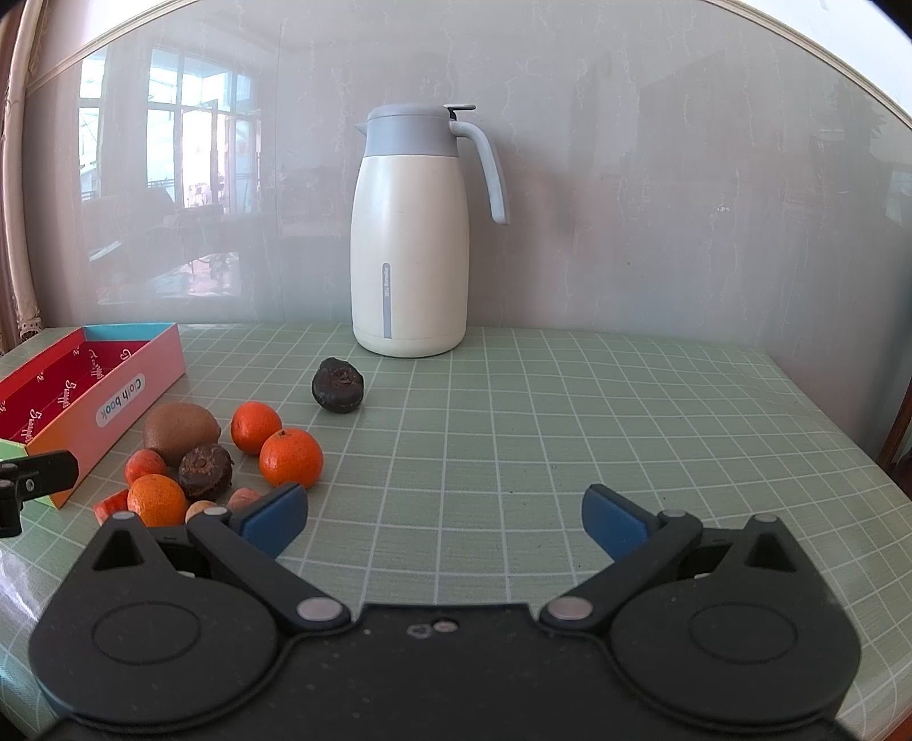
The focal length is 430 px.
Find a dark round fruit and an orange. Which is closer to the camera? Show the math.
Dark round fruit: at (337, 387), depth ≈ 34.9 cm
Orange: at (157, 497), depth ≈ 20.2 cm
Depths: 20.2 < 34.9
Closer to the camera: orange
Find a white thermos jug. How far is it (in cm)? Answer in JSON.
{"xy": [410, 214], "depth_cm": 38.8}
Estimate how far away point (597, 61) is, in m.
0.397
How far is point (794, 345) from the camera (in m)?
0.540
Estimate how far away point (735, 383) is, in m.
0.423
